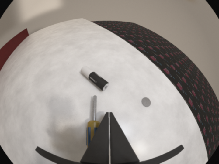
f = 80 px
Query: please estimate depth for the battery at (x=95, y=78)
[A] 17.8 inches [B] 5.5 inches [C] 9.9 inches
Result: [B]
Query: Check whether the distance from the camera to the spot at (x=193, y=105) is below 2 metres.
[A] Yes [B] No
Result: [A]
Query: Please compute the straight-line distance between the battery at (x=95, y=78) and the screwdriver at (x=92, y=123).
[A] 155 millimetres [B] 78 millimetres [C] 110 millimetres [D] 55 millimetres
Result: [B]
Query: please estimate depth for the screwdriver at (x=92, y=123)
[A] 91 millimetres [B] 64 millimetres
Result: [A]
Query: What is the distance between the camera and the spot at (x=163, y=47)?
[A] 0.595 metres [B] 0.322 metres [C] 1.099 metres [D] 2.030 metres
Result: [D]
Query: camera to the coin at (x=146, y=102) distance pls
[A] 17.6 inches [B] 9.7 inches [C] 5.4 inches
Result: [C]
